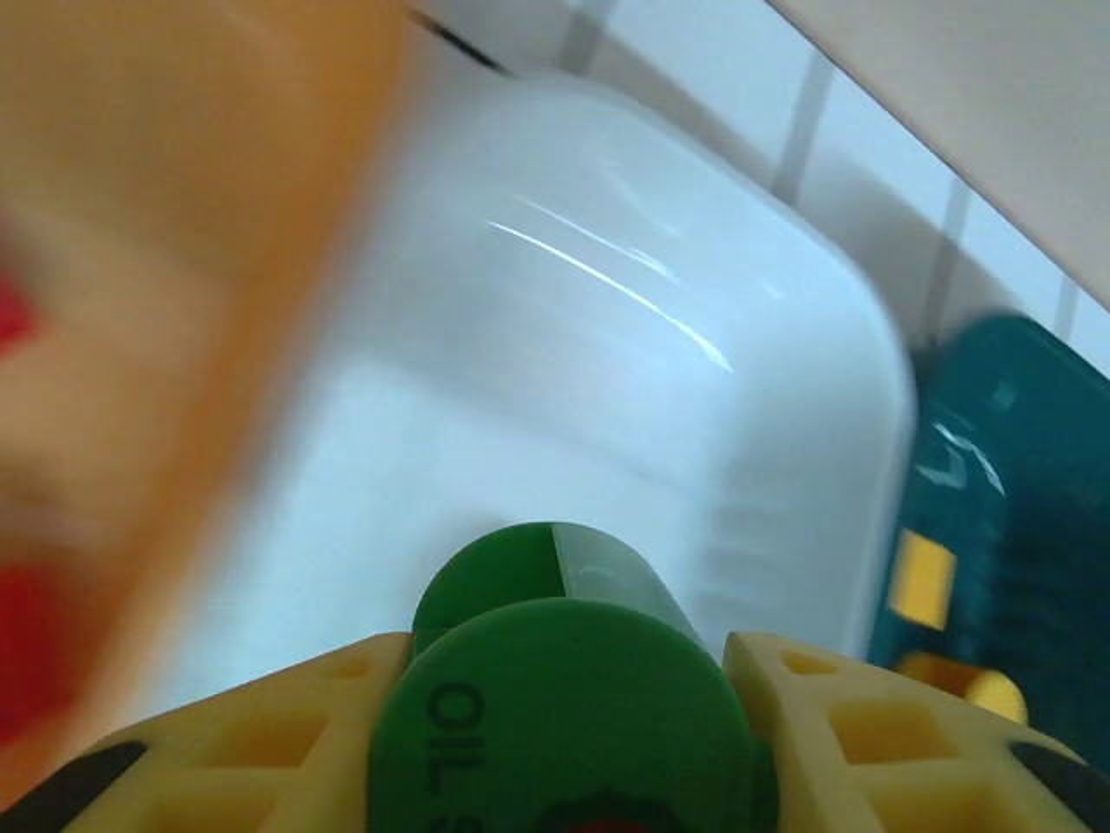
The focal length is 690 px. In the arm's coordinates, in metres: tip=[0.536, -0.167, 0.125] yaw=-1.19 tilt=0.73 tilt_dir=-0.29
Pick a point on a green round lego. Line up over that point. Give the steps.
Green round lego: at (573, 695)
Where the gripper would land: (366, 573)
Gap right in the picture ≈ -0.017 m (measured parallel to the ground, though from here the point appears right of the landing spot)
Gap up in the picture ≈ 0.008 m (measured parallel to the ground, though from here the point appears below the landing spot)
Picture right, in the arm's axes = (cos(yaw), sin(yaw)) = (cos(-1.19), sin(-1.19)) = (0.372, -0.928)
Picture up, in the arm's axes = (-sin(yaw), cos(yaw)) = (0.928, 0.372)
Move = gap right · picture right + gap up · picture up = -0.017 · (0.372, -0.928) + 0.008 · (0.928, 0.372) = (0.001, 0.019) m
Target = tip + move = (0.536, -0.167) + (0.001, 0.019) = (0.537, -0.148) m
Length of the move = √(0.001² + 0.019²) = 0.019 m
Lined up before moving (within 0.02 m)? 0.019 < 0.02, so yes
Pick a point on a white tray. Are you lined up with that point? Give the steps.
White tray: at (573, 313)
Where the gripper would land: (366, 573)
Gap right in the picture ≈ 0.062 m
Gap up in the picture ≈ 0.080 m
Picture right, in the arm's axes = (cos(yaw), sin(yaw)) = (cos(-1.19), sin(-1.19)) = (0.372, -0.928)
Picture up, in the arm's axes = (-sin(yaw), cos(yaw)) = (0.928, 0.372)
Move = gap right · picture right + gap up · picture up = 0.062 · (0.372, -0.928) + 0.080 · (0.928, 0.372) = (0.097, -0.028) m
Target = tip + move = (0.536, -0.167) + (0.097, -0.028) = (0.633, -0.195) m
Length of the move = √(0.097² + (-0.028)²) = 0.101 m
Lined up (within 0.02 m)? 0.101 ≥ 0.02, so no
